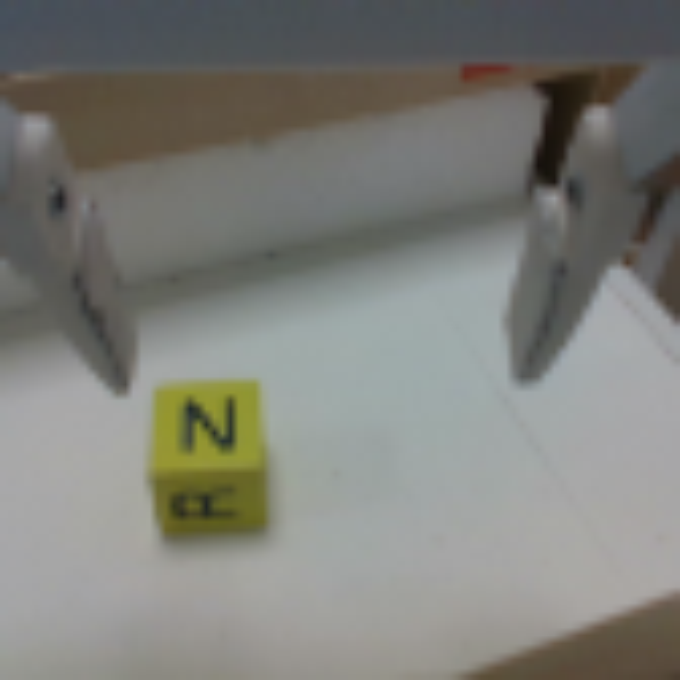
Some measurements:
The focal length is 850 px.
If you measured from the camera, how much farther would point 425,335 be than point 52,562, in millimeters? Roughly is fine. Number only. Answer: 77
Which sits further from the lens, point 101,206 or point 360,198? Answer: point 360,198
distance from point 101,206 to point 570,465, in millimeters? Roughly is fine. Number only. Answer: 196
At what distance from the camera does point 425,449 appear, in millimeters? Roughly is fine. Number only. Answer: 301
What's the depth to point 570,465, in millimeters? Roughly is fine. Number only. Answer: 299
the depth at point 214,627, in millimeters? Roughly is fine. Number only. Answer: 250
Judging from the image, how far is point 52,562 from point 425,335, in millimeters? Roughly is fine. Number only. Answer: 160
